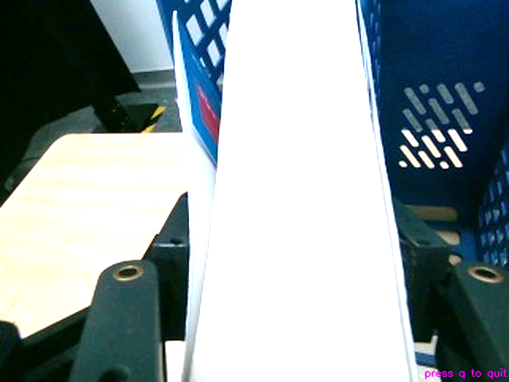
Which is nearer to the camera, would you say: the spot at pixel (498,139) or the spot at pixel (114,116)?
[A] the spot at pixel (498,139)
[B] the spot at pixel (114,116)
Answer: [A]
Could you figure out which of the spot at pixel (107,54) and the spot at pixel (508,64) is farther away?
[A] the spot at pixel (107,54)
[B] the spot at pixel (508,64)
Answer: [A]
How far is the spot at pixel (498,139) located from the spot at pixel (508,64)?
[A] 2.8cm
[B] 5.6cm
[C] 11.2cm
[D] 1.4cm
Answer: [B]
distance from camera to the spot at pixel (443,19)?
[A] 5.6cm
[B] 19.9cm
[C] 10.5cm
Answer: [B]
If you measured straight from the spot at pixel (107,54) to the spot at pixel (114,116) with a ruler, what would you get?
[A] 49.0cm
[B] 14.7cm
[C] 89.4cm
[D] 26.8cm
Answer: [D]
